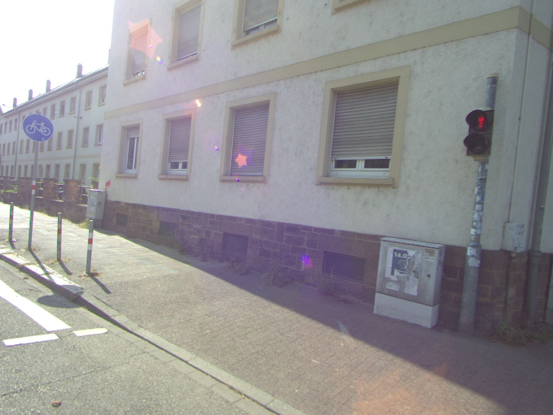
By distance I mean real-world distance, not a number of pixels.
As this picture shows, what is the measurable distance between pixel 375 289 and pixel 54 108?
39.7 m

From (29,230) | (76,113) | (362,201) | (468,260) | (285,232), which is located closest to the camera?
(468,260)

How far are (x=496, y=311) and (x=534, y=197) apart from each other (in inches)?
68.2

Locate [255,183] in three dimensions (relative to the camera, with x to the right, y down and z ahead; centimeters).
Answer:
(-45, -50, 729)

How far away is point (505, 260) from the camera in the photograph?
466 centimetres

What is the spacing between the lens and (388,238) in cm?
529

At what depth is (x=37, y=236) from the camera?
8.95 m

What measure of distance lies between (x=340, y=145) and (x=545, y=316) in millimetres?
4049

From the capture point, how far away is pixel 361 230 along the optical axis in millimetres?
5721

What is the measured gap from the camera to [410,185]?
529 centimetres

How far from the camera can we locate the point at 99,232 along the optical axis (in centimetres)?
1069

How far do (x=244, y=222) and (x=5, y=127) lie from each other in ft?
183

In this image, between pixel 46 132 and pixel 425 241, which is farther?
pixel 46 132

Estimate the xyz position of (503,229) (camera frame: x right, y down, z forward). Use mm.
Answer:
(2999, 281, 4676)

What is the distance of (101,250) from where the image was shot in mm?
7774

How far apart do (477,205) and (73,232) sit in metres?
10.6

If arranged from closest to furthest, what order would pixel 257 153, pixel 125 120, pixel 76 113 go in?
pixel 257 153
pixel 125 120
pixel 76 113

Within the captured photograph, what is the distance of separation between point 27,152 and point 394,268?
4621 centimetres

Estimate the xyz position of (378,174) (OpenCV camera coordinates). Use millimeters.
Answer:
(1693, -533, 5806)

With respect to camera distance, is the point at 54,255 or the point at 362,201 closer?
the point at 362,201

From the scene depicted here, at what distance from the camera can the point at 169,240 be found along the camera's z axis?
9.10m

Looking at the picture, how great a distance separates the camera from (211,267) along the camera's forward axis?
6.97m

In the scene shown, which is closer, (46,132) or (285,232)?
(285,232)
